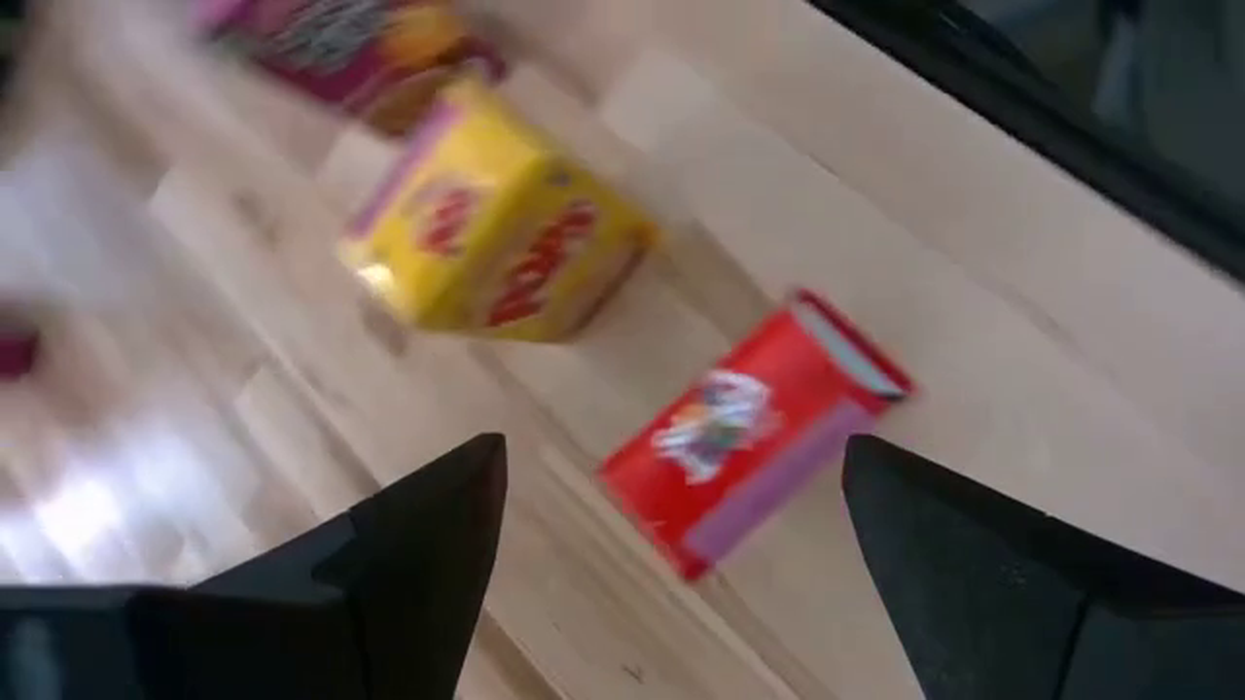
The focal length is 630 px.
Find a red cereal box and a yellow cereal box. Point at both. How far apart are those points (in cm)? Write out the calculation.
Red cereal box: at (759, 426), depth ≈ 15.2 cm
Yellow cereal box: at (495, 244), depth ≈ 19.2 cm
Difference in the image plane ≈ 8.8 cm
Depth difference = 19.2 - 15.2 = 4.0 cm
Total distance = √(difference in the image plane² + depth difference²) = √(8.8² + 4.0²) = 9.7 cm
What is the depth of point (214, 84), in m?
0.389
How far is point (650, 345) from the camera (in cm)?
29.4
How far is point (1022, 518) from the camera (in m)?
0.075
